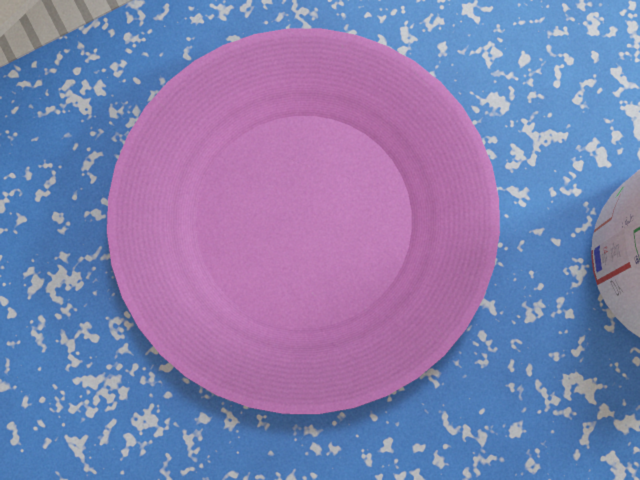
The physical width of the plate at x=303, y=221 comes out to 16.0 cm.
